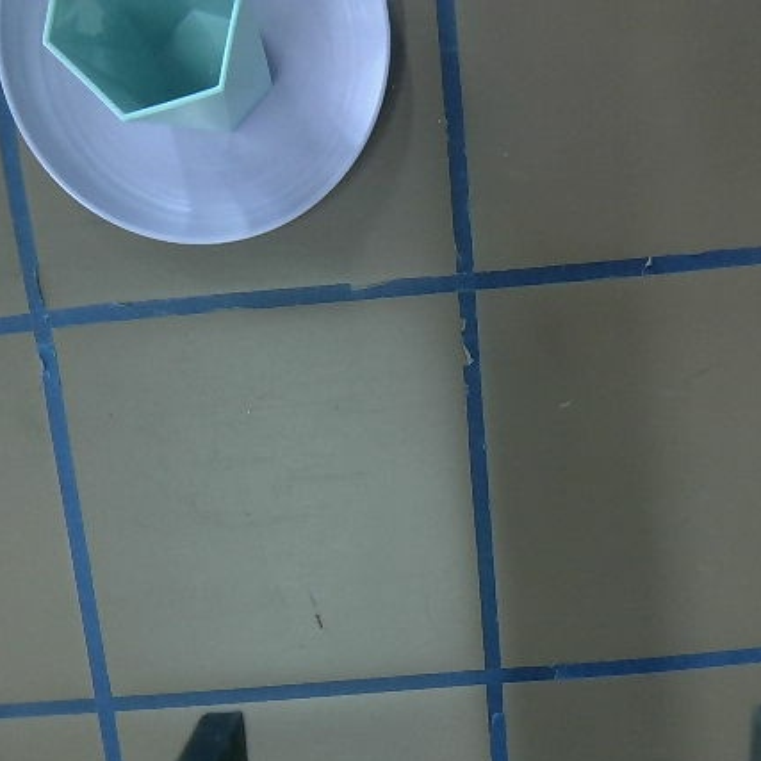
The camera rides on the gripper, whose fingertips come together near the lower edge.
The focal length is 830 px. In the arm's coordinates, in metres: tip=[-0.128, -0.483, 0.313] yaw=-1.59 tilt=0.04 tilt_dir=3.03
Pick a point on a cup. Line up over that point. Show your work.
Cup: pixel (157, 52)
Where the gripper would land: (456, 447)
Error right in the picture ≈ -0.154 m
Error up in the picture ≈ 0.215 m
Picture right, in the arm's axes = (cos(yaw), sin(yaw)) = (cos(-1.59), sin(-1.59)) = (-0.019, -1.000)
Picture up, in the arm's axes = (-sin(yaw), cos(yaw)) = (1.000, -0.019)
Move = error right * picture right + error up * picture up = -0.154 * (-0.019, -1.000) + 0.215 * (1.000, -0.019) = (0.218, 0.150) m
Goal = tip + move = (-0.128, -0.483) + (0.218, 0.150) = (0.090, -0.333) m
Length of the move = sqrt(0.218^2 + 0.150^2) = 0.265 m
Lined up before moving (within 0.02 m)? 0.265 >= 0.02, so no
